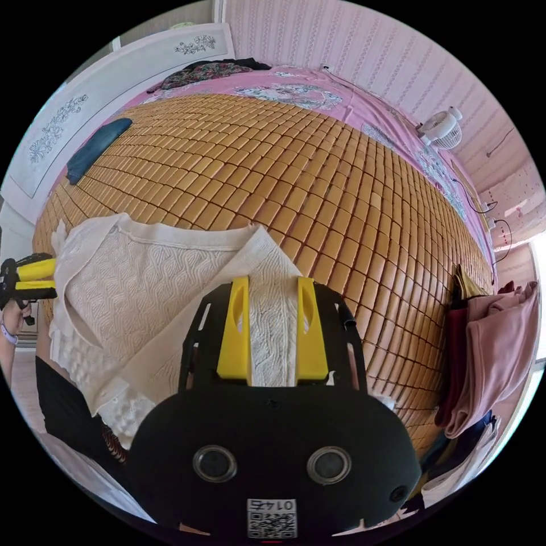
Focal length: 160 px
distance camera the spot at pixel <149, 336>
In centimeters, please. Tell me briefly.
The camera sees the spot at pixel <149, 336> at a depth of 14.1 centimetres.

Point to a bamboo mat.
<318, 187>

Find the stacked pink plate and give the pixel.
The camera can't see the stacked pink plate from here.

